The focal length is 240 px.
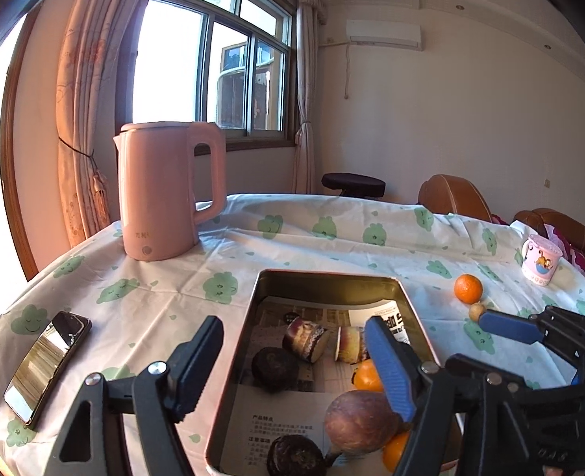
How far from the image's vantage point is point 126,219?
1.019 ft

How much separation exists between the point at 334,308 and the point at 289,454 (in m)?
0.173

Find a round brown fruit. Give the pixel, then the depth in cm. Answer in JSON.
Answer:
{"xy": [358, 421], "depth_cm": 9.9}

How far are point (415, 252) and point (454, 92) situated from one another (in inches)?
96.93

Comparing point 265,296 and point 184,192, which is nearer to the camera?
point 265,296

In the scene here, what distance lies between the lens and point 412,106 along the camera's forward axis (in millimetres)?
1964

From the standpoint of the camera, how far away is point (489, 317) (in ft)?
0.411

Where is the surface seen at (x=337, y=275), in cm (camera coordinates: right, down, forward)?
(4.7, 3.8, 24.3)

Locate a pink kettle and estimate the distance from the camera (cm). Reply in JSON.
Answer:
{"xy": [170, 192], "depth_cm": 32.5}

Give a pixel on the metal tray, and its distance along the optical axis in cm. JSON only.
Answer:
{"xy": [327, 275], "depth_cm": 24.4}

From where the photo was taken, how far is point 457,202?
3.763ft

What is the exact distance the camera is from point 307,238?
0.399 metres

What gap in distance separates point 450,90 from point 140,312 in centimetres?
281.3

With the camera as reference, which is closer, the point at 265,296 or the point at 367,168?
the point at 265,296

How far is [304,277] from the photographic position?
0.246 metres

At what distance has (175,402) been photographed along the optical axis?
57mm

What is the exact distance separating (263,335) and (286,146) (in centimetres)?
216.4

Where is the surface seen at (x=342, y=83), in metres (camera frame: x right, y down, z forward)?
(0.525, -1.666, 2.162)

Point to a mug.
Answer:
(539, 259)

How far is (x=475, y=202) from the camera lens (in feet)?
3.677

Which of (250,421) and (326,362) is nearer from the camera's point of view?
(250,421)

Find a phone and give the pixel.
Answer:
(48,366)
